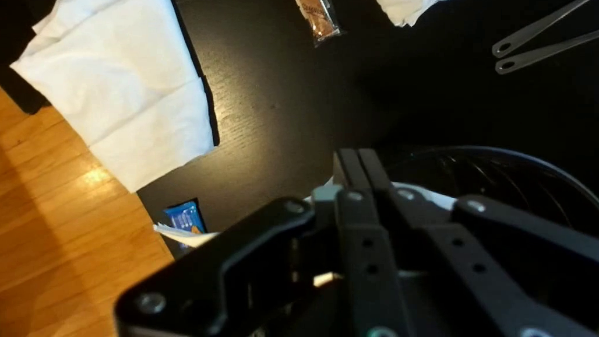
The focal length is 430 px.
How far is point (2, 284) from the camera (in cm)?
159.3
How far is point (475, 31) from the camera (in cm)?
56.3
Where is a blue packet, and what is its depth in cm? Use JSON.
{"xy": [182, 213], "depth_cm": 64.1}
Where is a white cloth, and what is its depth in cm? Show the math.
Position in the image: (105, 60)
Edges: (69, 122), (177, 21)
Size in pixels = sqrt((177 - 69)^2 + (122 - 21)^2) = 148 px
Physical size ≈ 21.6 cm
Depth = focal length * physical size / size in pixels = 430 * 21.6 / 148 = 62.8 cm
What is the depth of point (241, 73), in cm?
60.1
